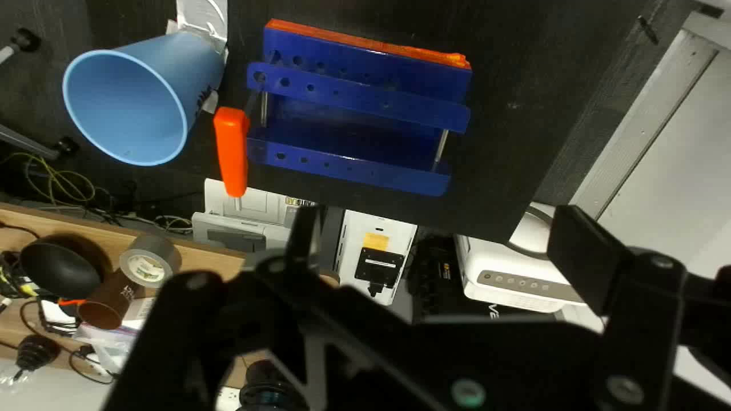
### Find the distance between the surface at [554, 311] and the camera.
[A] 2.746 meters
[B] 1.344 meters
[C] 5.608 meters
[B]

### I want the one farther from the camera, the surface at [464, 109] or the surface at [47, 30].
[A] the surface at [464, 109]
[B] the surface at [47, 30]
[B]

### What distance separates the surface at [109, 288] from the camera?
[A] 0.207 meters
[B] 0.426 meters
[C] 0.877 meters
[C]

### Quick one: the surface at [17, 341] nearer the lens than the surface at [508, 161]?
[A] No
[B] Yes
[A]

### Checking: how far is the surface at [361, 196] from my camera right now?
[A] 1.122 meters
[B] 0.510 meters
[C] 5.424 meters
[D] 2.466 meters
[B]

### How far does the surface at [361, 196] sit from the surface at [508, 161]?
[A] 0.102 meters
[B] 0.295 meters
[C] 0.060 meters
[D] 0.174 meters
[D]

### how far is it the surface at [554, 311] to the surface at [47, 30]
[A] 4.069 meters
[B] 19.061 meters
[C] 1.880 meters
[D] 8.806 meters
[C]

